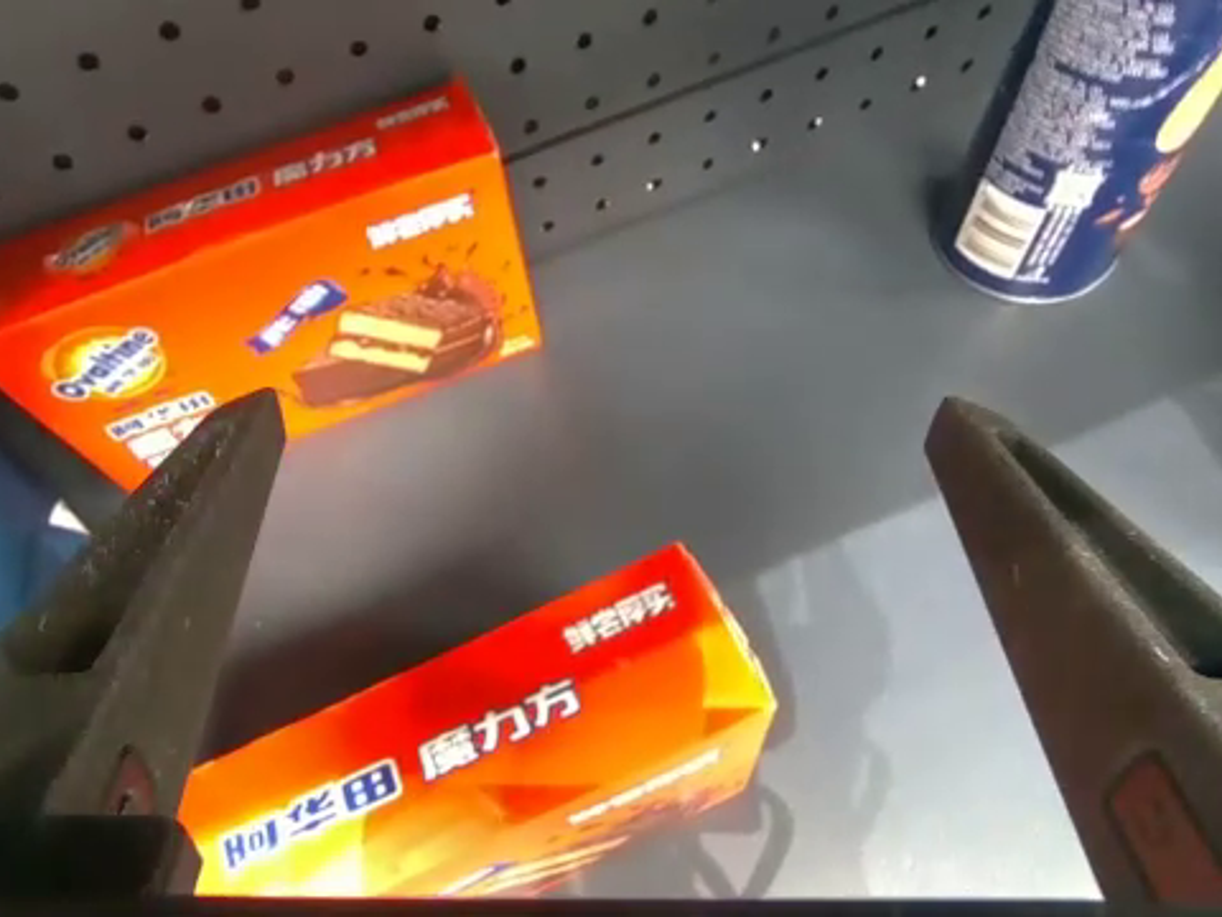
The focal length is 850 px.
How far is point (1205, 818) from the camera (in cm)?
7.2
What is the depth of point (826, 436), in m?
0.299
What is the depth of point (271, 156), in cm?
26.2
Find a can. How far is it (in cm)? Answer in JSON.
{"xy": [1118, 72], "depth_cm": 23.4}
